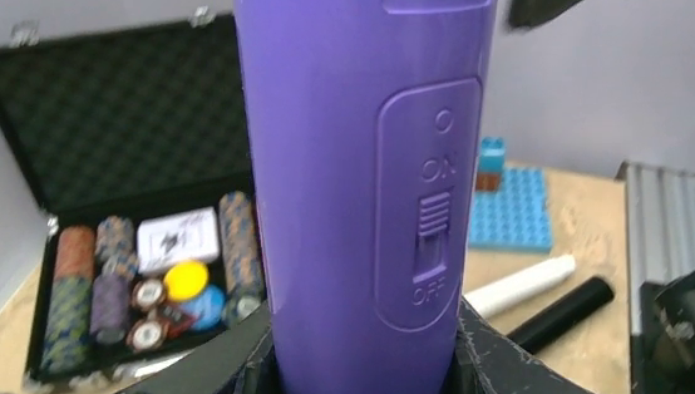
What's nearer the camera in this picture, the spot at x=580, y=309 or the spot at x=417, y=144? the spot at x=417, y=144
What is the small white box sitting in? the black case
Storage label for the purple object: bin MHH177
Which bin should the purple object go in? bin MHH177
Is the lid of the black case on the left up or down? The lid is up, so the case is open.
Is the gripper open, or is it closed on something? closed on a purple object
